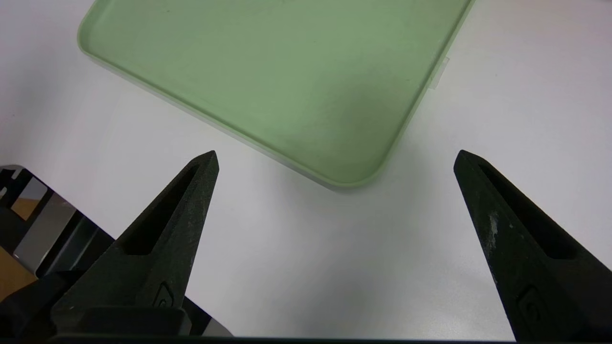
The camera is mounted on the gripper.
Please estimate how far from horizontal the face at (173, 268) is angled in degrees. Approximately 75 deg.
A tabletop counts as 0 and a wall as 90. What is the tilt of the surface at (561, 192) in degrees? Approximately 0 deg.
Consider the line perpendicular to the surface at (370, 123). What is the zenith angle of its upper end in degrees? Approximately 1 deg.
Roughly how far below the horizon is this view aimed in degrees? Approximately 71 deg.
